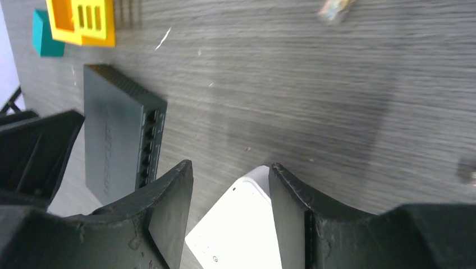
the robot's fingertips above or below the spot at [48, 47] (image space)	below
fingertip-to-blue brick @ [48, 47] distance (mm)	297
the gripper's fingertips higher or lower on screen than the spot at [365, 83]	lower
